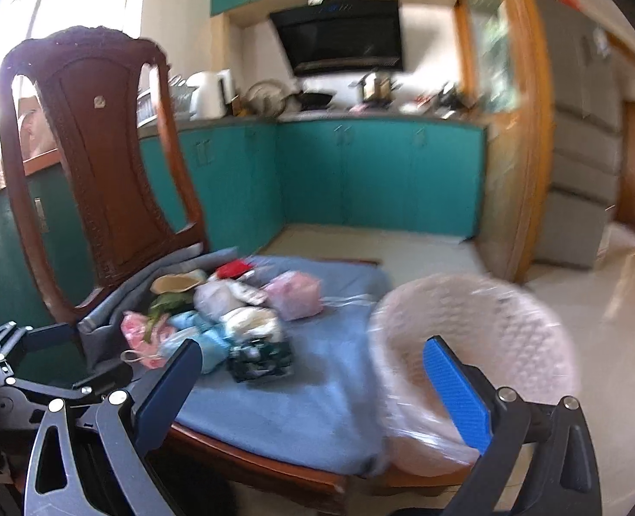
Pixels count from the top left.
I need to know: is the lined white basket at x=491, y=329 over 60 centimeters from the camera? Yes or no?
no
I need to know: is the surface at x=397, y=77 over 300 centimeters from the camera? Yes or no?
no
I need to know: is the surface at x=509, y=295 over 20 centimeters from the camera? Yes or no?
yes
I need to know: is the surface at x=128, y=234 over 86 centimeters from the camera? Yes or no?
no
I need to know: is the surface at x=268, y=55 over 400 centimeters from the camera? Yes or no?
no
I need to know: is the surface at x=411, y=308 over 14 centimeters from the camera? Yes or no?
yes
